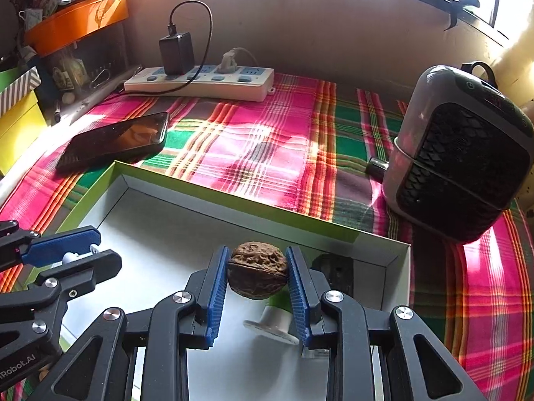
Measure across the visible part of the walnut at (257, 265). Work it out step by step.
Real size ≈ 2.9 cm
Edges: (257, 241), (257, 299)
Size in the image = 299 - 241 = 58 px
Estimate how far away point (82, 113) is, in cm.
35.4
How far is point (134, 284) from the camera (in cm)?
14.7
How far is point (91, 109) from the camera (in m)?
0.345
